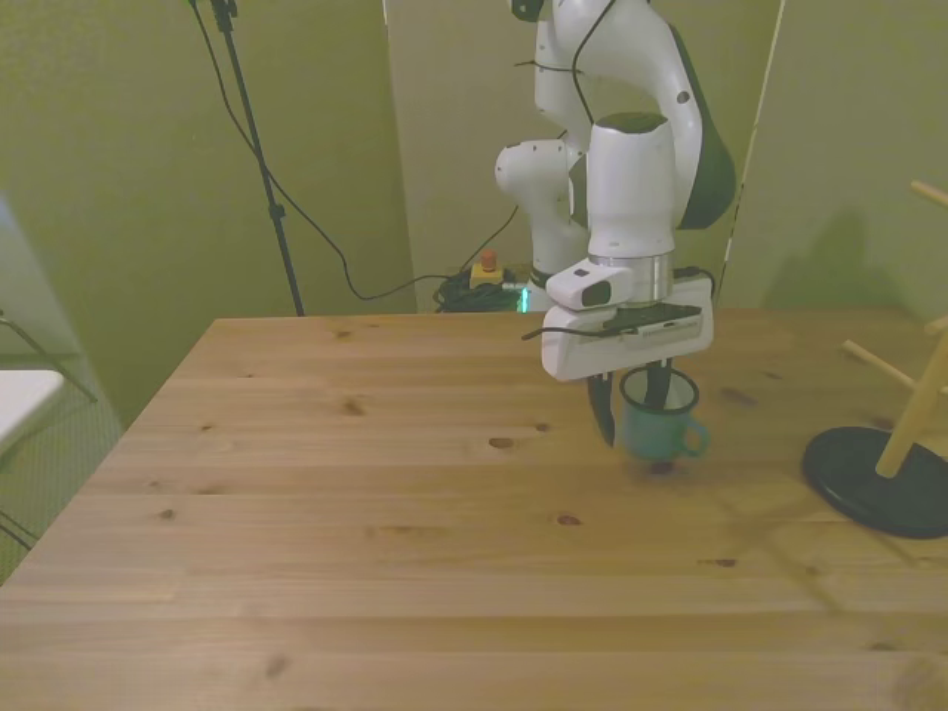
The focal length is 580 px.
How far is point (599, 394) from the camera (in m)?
0.640
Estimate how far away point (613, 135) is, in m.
0.540
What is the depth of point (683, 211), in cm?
63.0
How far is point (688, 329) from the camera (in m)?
0.639
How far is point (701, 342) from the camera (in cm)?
65.0
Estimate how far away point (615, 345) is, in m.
0.616
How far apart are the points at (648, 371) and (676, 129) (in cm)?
27.9
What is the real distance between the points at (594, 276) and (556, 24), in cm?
34.7
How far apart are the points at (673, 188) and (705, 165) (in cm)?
8.8
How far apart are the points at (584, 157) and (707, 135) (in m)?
0.135
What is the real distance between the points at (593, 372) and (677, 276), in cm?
13.9
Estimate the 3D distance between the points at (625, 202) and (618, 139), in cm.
5.6
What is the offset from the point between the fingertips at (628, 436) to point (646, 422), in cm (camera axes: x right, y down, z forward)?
2.2, -1.5, 0.2
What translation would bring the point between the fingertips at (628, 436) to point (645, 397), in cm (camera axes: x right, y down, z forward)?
1.7, -4.6, -0.6
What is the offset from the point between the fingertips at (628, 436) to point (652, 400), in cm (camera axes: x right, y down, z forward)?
2.2, -4.3, -2.0
